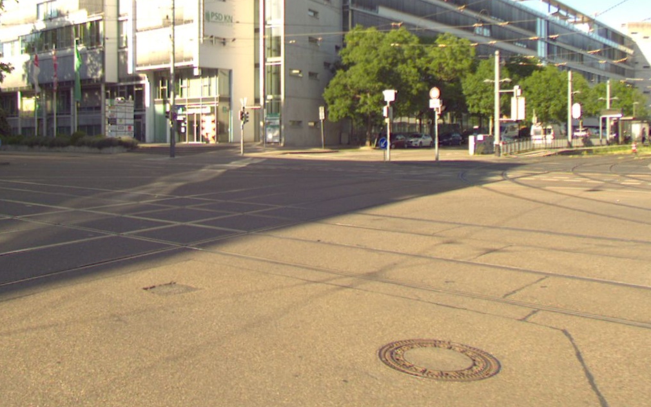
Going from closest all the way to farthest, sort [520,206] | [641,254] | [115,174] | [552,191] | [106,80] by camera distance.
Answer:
[641,254] → [520,206] → [552,191] → [115,174] → [106,80]

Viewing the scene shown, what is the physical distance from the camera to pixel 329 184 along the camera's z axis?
1800 cm

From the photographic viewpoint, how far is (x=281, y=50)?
53.1 metres

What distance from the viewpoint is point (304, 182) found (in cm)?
1860

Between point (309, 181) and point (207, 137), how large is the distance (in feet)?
125

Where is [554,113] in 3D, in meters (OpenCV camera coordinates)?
(20.98, -8.22, 62.51)

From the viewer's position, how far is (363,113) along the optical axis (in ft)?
196

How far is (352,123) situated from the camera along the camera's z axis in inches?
2562

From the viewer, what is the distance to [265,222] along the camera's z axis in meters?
10.6

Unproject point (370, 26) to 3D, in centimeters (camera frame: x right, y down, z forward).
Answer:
(398, -1516, 5672)

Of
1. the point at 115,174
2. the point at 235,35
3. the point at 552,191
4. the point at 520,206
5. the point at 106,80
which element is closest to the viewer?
the point at 520,206

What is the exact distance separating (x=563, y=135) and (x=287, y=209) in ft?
158

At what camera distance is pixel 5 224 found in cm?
970

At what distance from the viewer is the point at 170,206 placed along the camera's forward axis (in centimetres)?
1240

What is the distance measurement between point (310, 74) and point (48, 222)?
49421 mm

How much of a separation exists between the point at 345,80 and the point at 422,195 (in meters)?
41.2

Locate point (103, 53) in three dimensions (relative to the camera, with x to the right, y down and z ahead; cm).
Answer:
(-2200, -1429, 6059)

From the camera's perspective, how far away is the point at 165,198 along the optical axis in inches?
548

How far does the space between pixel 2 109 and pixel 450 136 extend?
156 feet

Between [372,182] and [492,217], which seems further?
[372,182]

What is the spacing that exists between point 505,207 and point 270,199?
4700mm

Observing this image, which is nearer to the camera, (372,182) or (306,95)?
(372,182)

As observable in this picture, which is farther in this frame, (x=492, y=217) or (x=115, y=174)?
(x=115, y=174)
